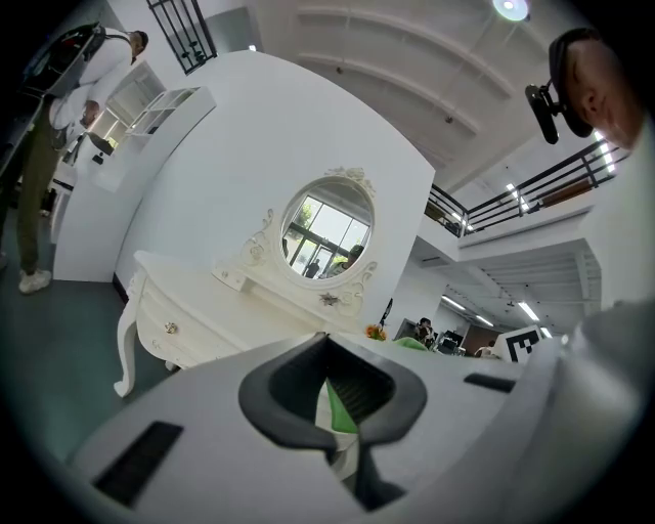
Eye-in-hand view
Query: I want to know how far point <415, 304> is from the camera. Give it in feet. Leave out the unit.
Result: 11.3
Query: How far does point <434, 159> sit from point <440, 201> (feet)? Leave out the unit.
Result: 8.4
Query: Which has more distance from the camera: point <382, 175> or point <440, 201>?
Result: point <440, 201>
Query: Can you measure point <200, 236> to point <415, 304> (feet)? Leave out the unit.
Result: 13.7
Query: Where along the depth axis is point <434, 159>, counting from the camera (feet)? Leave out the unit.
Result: 12.8
